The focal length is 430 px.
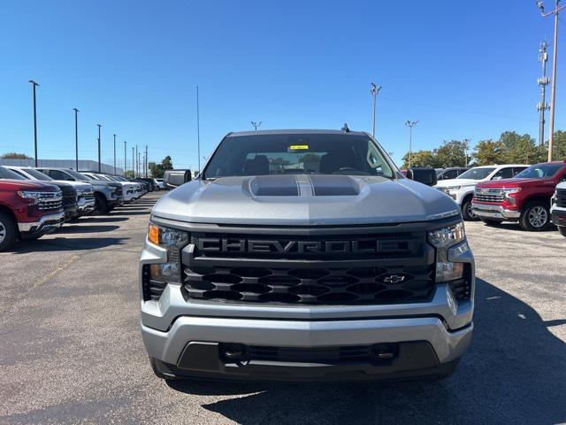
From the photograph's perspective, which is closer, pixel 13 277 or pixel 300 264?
pixel 300 264

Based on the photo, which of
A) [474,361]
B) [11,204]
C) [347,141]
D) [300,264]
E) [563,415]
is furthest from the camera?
[11,204]

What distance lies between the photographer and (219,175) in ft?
12.1

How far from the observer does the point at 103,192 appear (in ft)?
52.7

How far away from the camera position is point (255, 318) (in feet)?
7.07

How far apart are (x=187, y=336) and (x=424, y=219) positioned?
1.38 metres

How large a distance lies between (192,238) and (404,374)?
1314 millimetres

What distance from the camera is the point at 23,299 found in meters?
5.01

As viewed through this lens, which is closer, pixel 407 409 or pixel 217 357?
pixel 217 357

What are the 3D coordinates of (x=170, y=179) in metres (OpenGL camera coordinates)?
(-1.05, 0.31, -3.97)

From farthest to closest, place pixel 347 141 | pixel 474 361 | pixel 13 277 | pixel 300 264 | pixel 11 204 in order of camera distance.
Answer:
1. pixel 11 204
2. pixel 13 277
3. pixel 347 141
4. pixel 474 361
5. pixel 300 264

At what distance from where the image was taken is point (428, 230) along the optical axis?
7.43ft

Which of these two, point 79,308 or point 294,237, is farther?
point 79,308

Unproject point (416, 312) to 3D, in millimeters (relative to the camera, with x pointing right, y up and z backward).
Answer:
(675, -505, -2170)

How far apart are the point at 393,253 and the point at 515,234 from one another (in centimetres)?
999

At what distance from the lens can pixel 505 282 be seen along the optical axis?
5738 millimetres

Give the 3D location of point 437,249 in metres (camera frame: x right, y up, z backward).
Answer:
(0.82, -0.20, -2.28)

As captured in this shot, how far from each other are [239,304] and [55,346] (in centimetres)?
237

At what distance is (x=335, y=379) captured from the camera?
2.17 meters

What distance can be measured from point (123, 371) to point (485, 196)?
11.3 m

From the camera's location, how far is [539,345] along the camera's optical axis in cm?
367

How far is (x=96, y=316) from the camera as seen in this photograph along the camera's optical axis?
4426mm

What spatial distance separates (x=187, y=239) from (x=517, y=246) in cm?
839
